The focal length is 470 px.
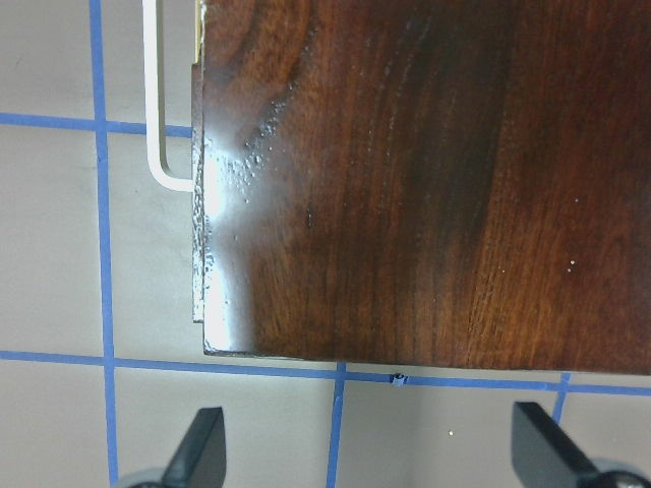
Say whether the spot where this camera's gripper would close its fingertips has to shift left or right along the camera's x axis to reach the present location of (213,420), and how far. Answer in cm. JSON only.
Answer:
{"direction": "left", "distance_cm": 4.5}

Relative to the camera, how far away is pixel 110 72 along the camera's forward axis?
42.0cm

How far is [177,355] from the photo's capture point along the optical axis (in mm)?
488

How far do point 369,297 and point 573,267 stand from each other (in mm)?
109

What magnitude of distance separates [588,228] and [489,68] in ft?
0.320

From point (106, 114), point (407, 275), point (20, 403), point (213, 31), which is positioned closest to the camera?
point (213, 31)

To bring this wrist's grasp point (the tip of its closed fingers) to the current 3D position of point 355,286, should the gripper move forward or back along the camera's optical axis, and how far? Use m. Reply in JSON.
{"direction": "forward", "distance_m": 0.090}

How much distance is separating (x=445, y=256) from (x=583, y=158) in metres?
0.084

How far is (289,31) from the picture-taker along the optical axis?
0.218 m

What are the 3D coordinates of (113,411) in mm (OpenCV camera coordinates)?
(-230, 177, 503)

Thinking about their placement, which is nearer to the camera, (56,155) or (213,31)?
(213,31)

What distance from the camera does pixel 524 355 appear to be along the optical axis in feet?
0.861

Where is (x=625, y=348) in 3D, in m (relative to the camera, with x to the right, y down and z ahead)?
(0.166, 0.057, 0.263)

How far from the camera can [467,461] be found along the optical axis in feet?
1.737

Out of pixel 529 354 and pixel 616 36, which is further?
pixel 529 354

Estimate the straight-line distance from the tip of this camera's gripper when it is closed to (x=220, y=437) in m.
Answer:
0.049

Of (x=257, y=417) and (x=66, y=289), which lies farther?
(x=257, y=417)

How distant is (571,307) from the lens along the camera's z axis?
25.6cm

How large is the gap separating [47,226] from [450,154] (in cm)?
39.7

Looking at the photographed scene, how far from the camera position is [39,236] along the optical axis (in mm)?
455

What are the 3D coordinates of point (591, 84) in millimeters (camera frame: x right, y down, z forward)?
(127, -78, 228)

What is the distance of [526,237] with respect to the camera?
0.806ft

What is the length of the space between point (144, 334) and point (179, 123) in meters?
0.215

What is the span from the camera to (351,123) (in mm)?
230

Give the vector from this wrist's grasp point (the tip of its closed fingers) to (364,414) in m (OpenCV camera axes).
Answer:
(0.027, 0.125, 0.350)

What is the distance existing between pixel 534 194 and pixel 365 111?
96mm

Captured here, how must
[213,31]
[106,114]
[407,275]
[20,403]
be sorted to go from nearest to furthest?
[213,31] → [407,275] → [106,114] → [20,403]
